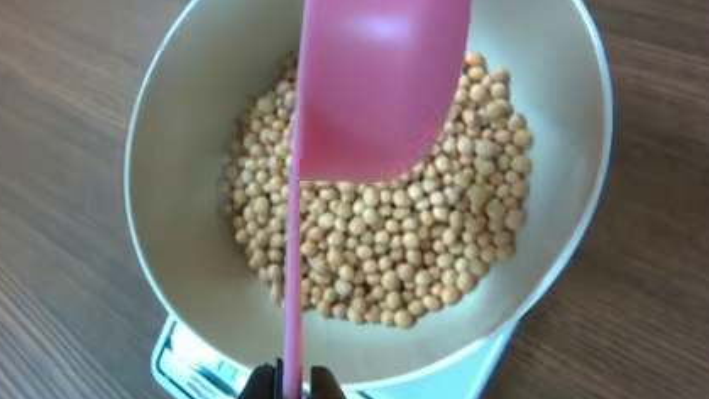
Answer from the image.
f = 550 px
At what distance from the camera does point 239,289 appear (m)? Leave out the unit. 0.217
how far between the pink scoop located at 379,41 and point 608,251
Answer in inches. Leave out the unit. 7.1
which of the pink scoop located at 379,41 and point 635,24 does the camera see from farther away point 635,24
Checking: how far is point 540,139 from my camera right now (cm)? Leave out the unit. 21.2
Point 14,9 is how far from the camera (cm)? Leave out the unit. 42.0
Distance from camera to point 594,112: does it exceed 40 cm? no
